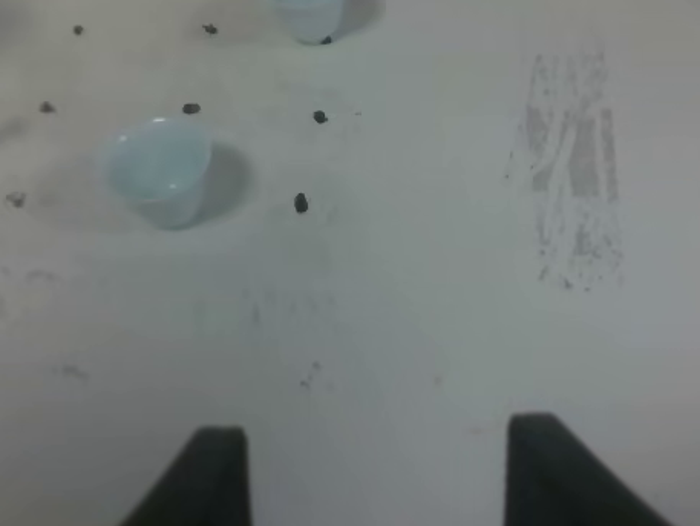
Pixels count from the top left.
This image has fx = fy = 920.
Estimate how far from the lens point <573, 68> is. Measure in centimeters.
Somewhere near 53.0 cm.
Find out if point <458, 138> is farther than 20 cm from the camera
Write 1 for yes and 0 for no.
1
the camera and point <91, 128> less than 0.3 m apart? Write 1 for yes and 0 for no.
0
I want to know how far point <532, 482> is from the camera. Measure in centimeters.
Somewhere near 10.3 cm.
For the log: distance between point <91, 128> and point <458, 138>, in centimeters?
Looks like 21.5 cm.
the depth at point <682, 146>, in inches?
Maybe 19.1 in.
